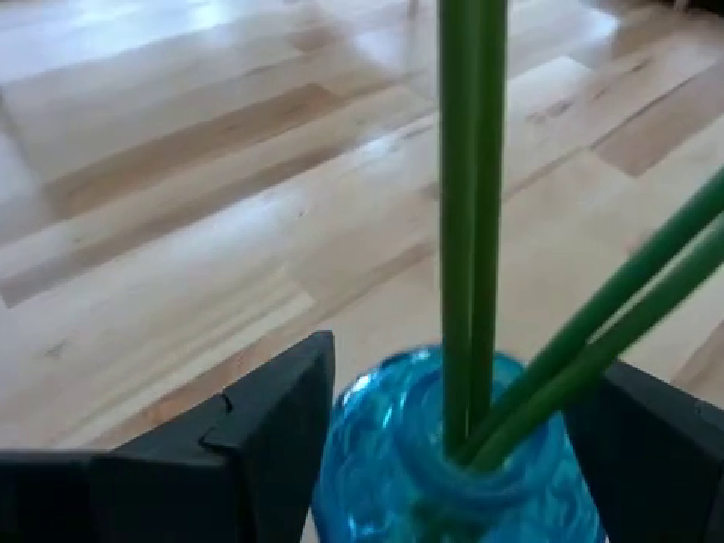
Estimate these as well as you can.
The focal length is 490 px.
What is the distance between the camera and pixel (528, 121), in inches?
The depth is 13.2 inches.

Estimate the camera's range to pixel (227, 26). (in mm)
Approximately 438 millimeters.

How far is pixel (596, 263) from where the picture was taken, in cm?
Depth: 24.8 centimeters.

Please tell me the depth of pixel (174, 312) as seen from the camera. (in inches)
Looks like 9.3 inches.

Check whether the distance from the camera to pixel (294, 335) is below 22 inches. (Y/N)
Y

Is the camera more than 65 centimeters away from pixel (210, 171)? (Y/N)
N

